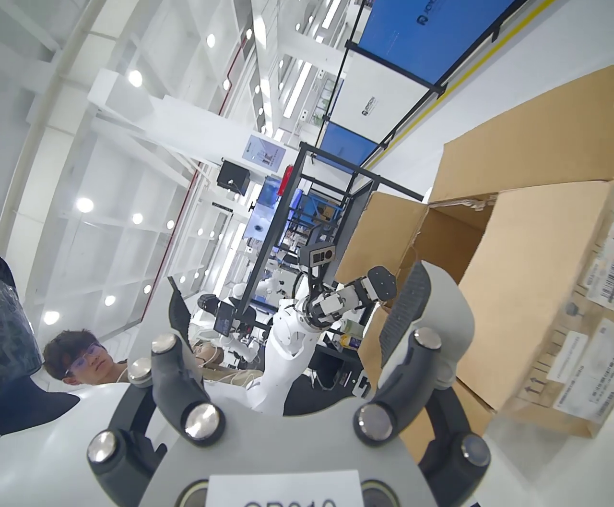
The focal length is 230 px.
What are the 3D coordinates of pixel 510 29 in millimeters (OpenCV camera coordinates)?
(1661, -1848, 1582)

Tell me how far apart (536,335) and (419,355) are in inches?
8.60

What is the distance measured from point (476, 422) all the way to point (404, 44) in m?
3.009

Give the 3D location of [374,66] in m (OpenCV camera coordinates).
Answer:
(0.792, -2.129, 2.419)

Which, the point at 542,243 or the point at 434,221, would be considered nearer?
the point at 542,243

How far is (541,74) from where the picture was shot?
1203mm

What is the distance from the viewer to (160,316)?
95mm

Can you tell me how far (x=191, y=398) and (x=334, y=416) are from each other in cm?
4.1

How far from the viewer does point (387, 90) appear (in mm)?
2672

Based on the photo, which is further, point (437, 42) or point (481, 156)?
point (437, 42)

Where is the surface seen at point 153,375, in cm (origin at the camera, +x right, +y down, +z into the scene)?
(-4.9, 3.8, 7.5)

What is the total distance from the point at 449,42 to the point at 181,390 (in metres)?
3.036

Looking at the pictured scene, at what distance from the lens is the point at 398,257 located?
49.9cm

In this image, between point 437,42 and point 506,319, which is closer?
point 506,319

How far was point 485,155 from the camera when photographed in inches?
12.93

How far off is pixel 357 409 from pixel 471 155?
440 mm

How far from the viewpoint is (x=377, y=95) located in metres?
2.810

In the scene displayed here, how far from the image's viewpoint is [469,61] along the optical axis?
82.93 inches

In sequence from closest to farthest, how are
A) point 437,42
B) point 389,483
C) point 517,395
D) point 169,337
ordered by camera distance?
point 389,483 < point 169,337 < point 517,395 < point 437,42

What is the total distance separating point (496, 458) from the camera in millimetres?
325

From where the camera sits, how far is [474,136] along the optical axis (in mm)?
358

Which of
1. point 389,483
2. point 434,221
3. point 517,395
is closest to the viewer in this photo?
point 389,483

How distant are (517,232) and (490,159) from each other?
0.136 m
